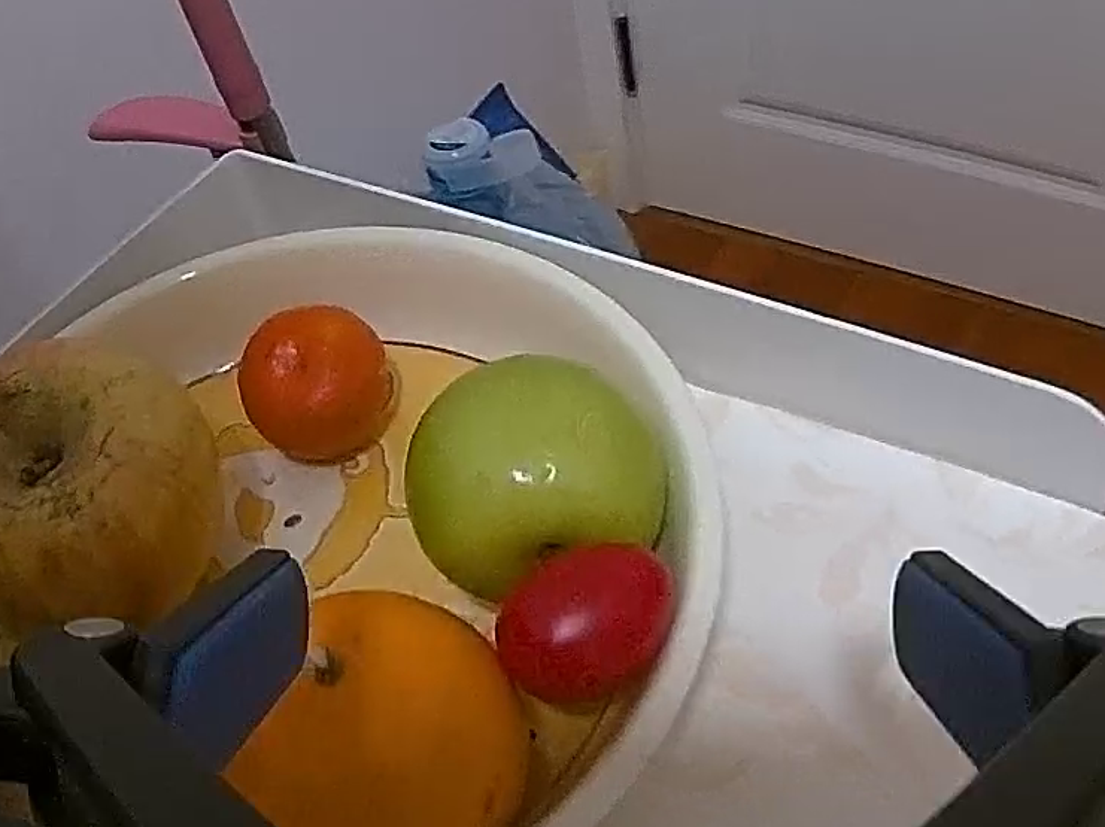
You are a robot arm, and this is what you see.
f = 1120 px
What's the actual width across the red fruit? 3 centimeters
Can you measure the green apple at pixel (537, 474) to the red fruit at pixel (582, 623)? 3 centimeters
